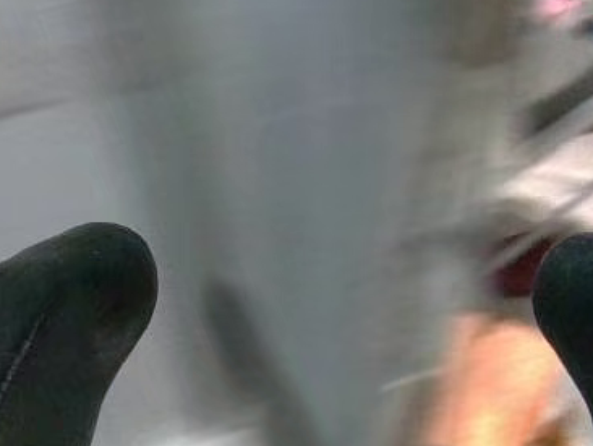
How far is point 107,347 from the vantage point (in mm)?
91

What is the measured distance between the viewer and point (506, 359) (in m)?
0.772

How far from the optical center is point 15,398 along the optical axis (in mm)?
65

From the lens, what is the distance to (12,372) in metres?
0.064
